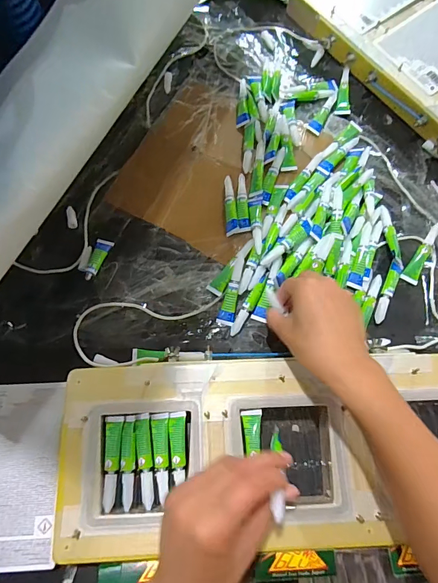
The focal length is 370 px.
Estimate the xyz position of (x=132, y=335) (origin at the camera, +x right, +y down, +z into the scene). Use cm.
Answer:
(-9.8, 5.0, 41.5)

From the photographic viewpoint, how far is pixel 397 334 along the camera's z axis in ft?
1.383

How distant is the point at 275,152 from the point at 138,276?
9.26 inches

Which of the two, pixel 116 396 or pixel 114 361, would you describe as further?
pixel 114 361

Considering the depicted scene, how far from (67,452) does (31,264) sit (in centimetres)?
21.8

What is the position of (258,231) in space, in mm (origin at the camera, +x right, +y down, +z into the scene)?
(47, -71, 435)

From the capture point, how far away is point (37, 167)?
11.97 inches

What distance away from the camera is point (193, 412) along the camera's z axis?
0.358 metres

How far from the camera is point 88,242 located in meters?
0.448

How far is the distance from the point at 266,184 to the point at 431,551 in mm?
391

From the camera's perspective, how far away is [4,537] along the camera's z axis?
0.345 metres

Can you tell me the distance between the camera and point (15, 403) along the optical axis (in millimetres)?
384

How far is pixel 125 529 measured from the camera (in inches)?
13.10

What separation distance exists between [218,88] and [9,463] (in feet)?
1.758

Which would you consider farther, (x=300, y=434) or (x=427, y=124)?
(x=427, y=124)

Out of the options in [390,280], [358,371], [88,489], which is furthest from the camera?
[390,280]

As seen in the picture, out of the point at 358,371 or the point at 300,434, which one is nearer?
the point at 358,371

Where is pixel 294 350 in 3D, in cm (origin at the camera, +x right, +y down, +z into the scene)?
(6.9, 5.4, 33.7)

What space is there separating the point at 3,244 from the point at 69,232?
161 millimetres

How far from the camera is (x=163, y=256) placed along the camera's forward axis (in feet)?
1.466

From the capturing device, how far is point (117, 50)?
32.9 centimetres

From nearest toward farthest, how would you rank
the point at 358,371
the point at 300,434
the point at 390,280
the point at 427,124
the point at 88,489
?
the point at 358,371 → the point at 88,489 → the point at 300,434 → the point at 390,280 → the point at 427,124

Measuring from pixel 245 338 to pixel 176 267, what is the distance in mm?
119
